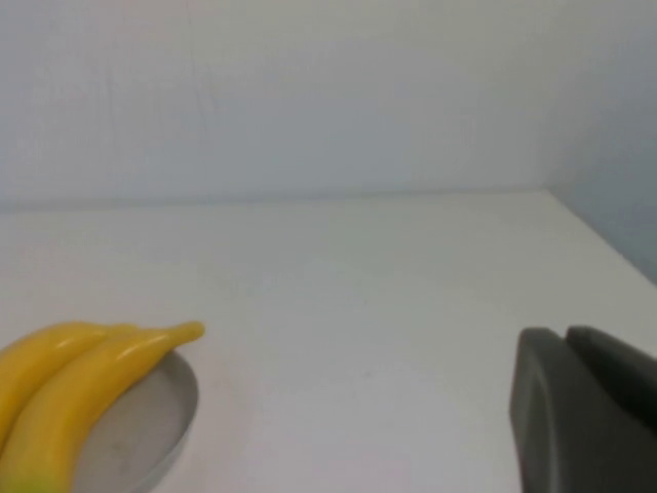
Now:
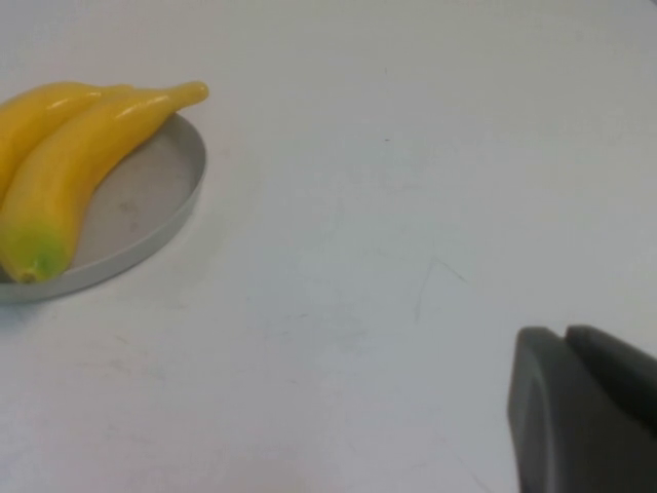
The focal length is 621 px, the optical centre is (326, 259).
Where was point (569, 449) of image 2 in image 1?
on the gripper
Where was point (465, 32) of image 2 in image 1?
[438, 271]
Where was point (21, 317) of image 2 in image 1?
out of view
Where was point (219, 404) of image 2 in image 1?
out of view
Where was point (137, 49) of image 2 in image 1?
[139, 282]
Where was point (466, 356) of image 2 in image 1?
out of view
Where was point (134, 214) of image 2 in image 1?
[126, 454]
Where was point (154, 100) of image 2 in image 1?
[155, 340]
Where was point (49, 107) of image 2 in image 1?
[56, 348]
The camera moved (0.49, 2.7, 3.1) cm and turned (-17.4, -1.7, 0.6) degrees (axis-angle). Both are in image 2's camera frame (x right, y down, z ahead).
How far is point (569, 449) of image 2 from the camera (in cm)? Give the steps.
Match in image 1: it moves with the camera, so can't triangulate
Depth by eye ≈ 7.5 cm
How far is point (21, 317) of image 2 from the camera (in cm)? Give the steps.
Match in image 1: out of view, so can't triangulate
Depth by eye ≈ 31.6 cm
